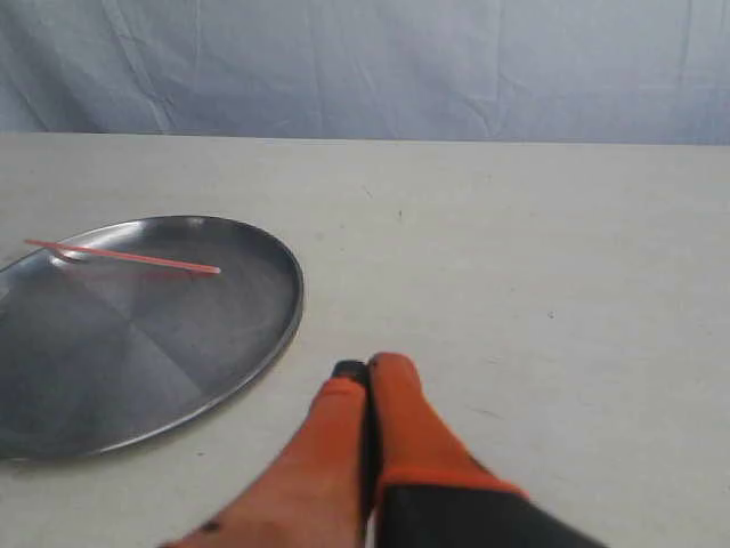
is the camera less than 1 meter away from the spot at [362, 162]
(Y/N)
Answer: Y
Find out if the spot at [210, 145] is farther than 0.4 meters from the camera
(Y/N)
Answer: Y
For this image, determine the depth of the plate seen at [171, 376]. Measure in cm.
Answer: 35.6 centimeters
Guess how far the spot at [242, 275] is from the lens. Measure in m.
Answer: 0.439 meters
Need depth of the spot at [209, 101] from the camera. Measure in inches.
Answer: 31.2 inches
